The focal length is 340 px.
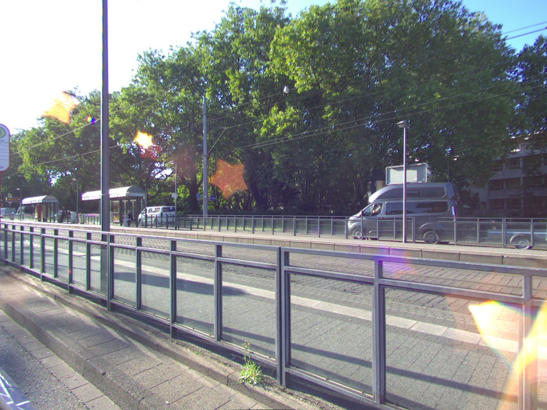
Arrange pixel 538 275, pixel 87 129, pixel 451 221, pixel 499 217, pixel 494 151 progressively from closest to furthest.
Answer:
pixel 538 275
pixel 499 217
pixel 451 221
pixel 494 151
pixel 87 129

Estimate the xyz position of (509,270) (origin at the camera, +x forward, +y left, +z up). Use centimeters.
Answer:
(871, -592, -159)

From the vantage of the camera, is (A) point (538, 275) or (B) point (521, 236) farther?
(B) point (521, 236)

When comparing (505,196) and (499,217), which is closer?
(499,217)

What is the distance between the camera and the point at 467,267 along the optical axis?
925cm

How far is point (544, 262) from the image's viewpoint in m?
8.46

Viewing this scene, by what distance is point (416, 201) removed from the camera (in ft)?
49.2

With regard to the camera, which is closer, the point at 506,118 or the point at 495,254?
the point at 495,254

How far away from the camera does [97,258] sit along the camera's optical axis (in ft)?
28.7

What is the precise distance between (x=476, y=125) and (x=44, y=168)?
5793 cm

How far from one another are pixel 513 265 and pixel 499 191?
56531 millimetres

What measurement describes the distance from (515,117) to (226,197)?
48940mm

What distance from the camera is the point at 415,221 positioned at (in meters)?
13.1

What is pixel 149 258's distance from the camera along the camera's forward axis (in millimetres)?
10876

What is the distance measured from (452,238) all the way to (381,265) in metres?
6.09

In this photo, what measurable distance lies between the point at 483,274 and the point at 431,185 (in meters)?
7.21

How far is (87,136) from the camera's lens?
145 ft

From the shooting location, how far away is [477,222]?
13.5 m

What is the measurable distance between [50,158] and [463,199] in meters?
61.0

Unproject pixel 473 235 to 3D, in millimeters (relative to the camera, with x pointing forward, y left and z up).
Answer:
(11763, -6788, -1027)

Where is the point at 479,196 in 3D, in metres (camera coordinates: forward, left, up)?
(14.48, -8.60, 0.36)

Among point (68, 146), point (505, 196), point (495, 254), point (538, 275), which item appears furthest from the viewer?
point (505, 196)

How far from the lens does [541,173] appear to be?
47.6 metres
